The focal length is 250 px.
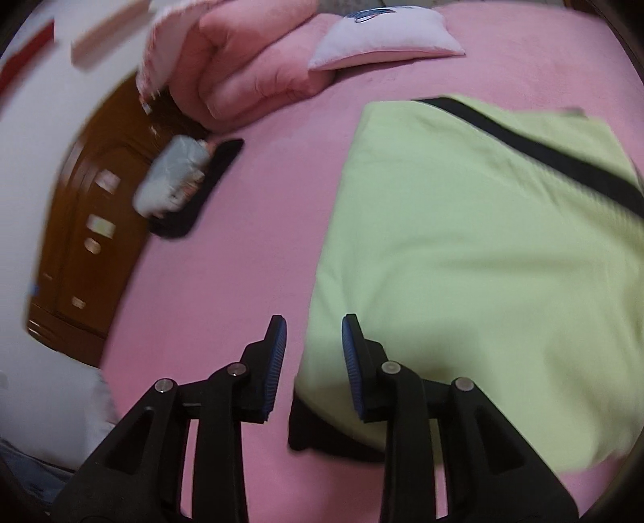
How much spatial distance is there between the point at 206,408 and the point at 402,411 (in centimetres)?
5.9

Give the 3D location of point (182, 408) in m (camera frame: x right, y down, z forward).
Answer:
(-0.047, 0.052, 0.065)

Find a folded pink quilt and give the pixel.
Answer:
[242, 68]

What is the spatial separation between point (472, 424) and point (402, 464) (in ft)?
0.088

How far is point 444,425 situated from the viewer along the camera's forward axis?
0.206 ft

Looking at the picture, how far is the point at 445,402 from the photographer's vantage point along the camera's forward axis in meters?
0.067

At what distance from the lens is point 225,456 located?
0.044 metres

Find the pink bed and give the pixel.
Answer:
(225,272)

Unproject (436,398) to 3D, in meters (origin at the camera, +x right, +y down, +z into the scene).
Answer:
(0.041, 0.048, 0.069)

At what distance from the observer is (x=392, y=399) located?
0.069 meters

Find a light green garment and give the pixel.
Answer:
[462,262]

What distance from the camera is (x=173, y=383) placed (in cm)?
7.0

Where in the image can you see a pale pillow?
(381, 40)

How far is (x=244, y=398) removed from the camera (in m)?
0.071

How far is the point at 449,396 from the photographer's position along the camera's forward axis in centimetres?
6.7

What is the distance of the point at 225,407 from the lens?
0.202 ft
